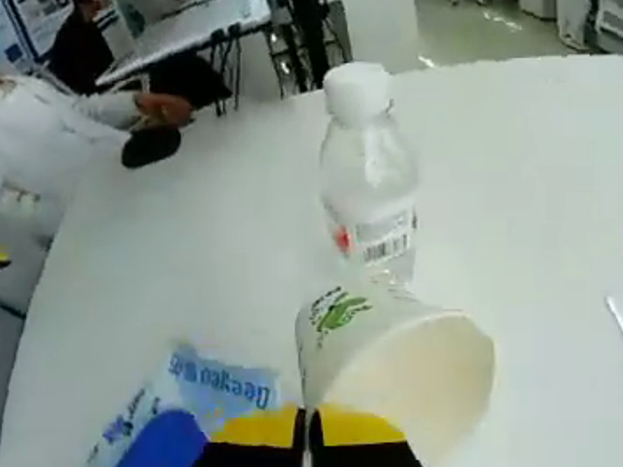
The point at (388,55) sits one hundred eighty-five centimetres from the camera.
Measured point to point, the point at (388,55) and the point at (302,257) are one hundred eighty-seven centimetres apart.
From the lens, the point at (523,383) is about twenty-two centimetres away.
In this image, the depth of the point at (560,262) is roughly twenty-seven centimetres.
The point at (351,86) appears at a camera distance of seventeen centimetres.
